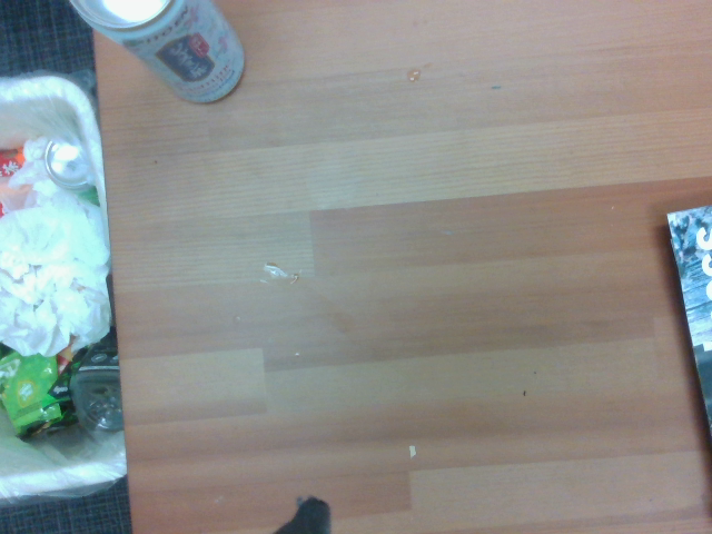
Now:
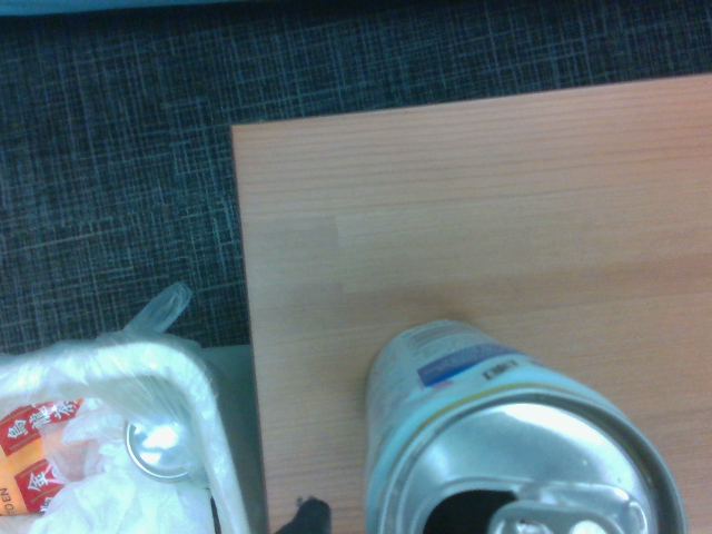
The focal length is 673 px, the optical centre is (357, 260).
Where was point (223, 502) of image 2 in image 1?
[98, 177]
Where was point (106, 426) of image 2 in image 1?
[38, 171]
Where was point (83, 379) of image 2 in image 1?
[11, 98]
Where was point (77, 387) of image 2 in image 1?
[6, 104]
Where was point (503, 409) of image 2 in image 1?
out of view
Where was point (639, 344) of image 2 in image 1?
[317, 35]
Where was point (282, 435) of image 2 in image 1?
[109, 84]
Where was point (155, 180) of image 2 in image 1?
hidden
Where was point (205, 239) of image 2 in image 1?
hidden
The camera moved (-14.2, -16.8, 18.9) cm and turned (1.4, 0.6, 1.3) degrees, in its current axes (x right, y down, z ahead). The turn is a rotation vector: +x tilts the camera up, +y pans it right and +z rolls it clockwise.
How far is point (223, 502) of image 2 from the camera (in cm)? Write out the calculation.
In image 1: (98, 177)
Lens distortion: small
With the camera's turn undone = (98, 177) rotated by (-1.4, -0.6, -1.3) degrees = (89, 199)
Shift in y = 199 - 502 = -303 px
Pixels from centre = 199 - 260 = -61 px
Depth = (focal length * move down - pixels from centre * move ahead) / shift = (673 * (-16.8) - (-61) * 18.9) / (-303) = (-11306.4 - (-1152.9)) / (-303) = -10153.5 / (-303) = 33.5 cm
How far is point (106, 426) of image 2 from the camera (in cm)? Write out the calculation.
In image 1: (38, 171)
Lens distortion: small
With the camera's turn undone = (38, 171) rotated by (-1.4, -0.6, -1.3) degrees = (28, 195)
Shift in y = 195 - 426 = -231 px
Pixels from centre = 195 - 260 = -65 px
Depth = (focal length * move down - pixels from centre * move ahead) / shift = (673 * (-16.8) - (-65) * 18.9) / (-231) = (-11306.4 - (-1228.5)) / (-231) = -10077.9 / (-231) = 43.6 cm
